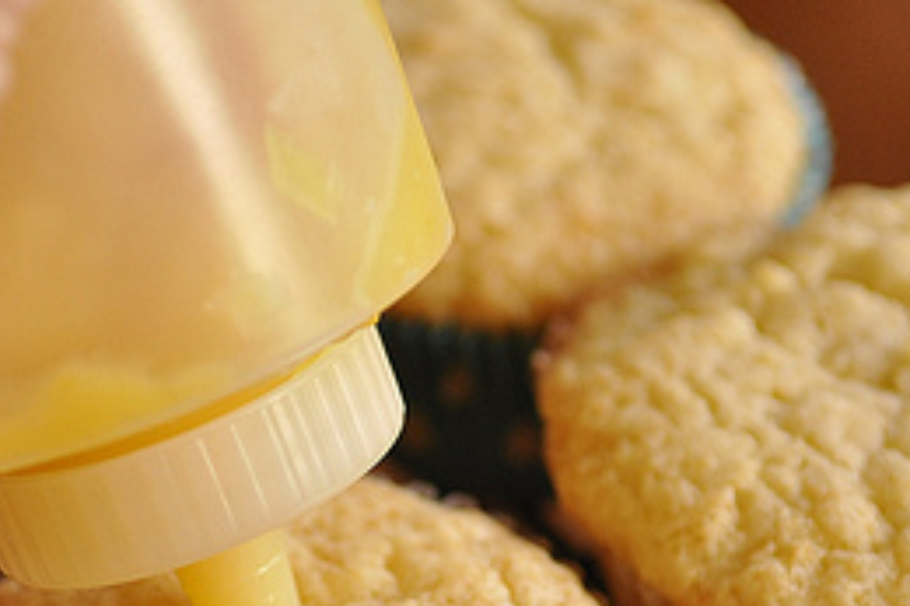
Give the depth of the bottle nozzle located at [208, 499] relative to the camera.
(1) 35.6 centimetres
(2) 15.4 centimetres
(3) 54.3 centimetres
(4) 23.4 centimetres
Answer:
4
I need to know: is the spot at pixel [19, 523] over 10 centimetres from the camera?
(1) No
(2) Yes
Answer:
2
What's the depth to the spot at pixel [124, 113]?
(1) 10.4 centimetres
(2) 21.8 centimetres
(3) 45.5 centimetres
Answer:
2
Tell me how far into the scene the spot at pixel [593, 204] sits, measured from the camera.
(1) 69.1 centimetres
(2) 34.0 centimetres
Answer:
2
